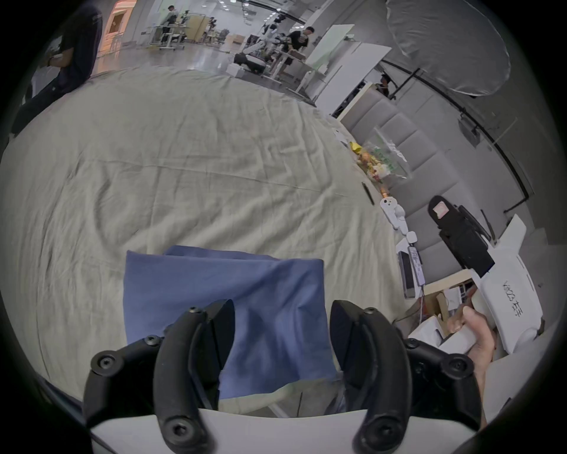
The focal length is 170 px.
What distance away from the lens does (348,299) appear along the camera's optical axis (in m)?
0.289

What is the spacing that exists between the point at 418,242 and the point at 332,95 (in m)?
2.882

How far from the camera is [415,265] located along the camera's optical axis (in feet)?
1.648

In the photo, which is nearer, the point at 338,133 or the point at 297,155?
the point at 297,155

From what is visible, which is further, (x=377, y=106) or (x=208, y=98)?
(x=377, y=106)

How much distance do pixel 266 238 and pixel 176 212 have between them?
0.143m

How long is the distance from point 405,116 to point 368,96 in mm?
305

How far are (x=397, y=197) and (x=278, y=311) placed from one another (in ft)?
2.446

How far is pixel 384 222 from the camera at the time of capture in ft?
1.715

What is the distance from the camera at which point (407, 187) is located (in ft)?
2.017

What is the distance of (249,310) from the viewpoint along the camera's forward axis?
0.627 feet

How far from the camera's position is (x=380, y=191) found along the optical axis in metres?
0.649

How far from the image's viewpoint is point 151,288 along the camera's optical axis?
0.487 ft

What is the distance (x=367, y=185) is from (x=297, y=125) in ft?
1.180

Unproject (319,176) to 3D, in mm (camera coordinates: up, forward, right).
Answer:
(139, 436, 97)

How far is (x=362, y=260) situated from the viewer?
0.363 meters

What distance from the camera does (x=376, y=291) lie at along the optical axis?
1.114ft

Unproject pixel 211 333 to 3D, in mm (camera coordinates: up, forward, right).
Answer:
(-55, 72, -38)

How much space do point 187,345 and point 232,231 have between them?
19.6 centimetres

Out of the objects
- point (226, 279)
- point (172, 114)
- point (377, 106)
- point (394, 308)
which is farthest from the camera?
point (377, 106)

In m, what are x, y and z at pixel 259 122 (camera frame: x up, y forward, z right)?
(0.311, 0.433, -0.073)

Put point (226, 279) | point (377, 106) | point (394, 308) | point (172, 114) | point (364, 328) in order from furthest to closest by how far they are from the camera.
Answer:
point (377, 106), point (394, 308), point (172, 114), point (226, 279), point (364, 328)

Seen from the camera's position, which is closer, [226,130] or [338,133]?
[226,130]
